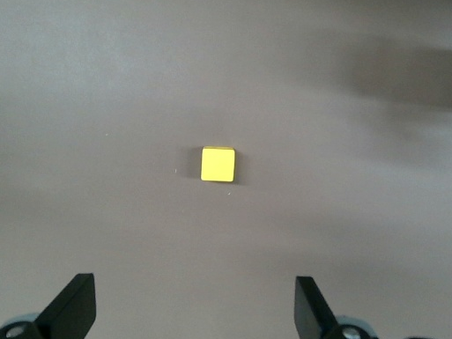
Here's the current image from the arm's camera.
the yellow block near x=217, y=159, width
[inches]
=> 1.9
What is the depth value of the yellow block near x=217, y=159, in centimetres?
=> 52.5
